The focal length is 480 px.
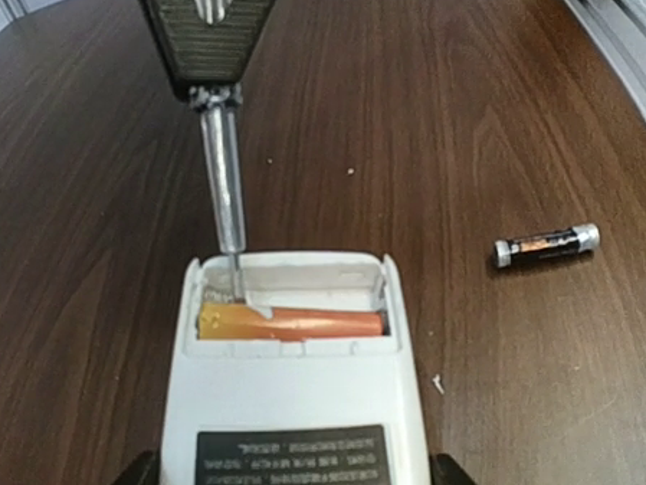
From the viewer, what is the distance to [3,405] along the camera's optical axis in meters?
0.172

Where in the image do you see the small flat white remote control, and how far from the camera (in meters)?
(292, 429), 0.089 meters

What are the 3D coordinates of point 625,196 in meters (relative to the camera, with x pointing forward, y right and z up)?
(0.181, 0.131, 0.019)

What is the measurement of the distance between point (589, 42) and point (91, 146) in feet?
1.067

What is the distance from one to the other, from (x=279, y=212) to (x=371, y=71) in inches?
4.53

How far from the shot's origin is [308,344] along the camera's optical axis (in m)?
0.105

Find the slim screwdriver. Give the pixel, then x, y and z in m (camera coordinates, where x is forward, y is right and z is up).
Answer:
(225, 195), at (0.116, -0.024, 0.012)

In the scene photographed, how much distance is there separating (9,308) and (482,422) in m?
0.219

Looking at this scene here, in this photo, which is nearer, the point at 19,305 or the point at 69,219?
the point at 19,305

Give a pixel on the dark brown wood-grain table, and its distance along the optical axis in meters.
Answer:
[508, 56], 0.258 meters

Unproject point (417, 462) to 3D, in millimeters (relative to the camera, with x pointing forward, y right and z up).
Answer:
(86, 19, -42)

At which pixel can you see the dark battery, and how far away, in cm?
(547, 246), 16.6 cm

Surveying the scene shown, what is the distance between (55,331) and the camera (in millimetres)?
193

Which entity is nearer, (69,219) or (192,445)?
(192,445)

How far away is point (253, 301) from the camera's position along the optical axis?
12.0 cm

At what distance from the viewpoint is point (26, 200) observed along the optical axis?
263mm

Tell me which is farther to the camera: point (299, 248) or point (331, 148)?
point (331, 148)

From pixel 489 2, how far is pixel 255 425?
32.9 cm

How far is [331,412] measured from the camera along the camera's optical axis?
0.303 ft

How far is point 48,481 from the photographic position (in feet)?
0.485

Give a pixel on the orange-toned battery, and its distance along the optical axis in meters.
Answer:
(307,323), 0.109 meters

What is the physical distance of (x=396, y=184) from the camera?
0.688 feet
